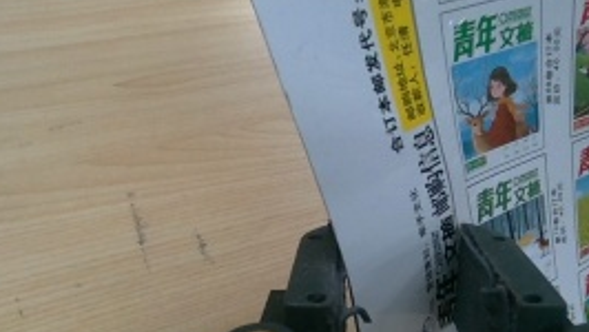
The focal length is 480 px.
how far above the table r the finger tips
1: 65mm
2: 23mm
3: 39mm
1
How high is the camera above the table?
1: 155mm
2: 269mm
1
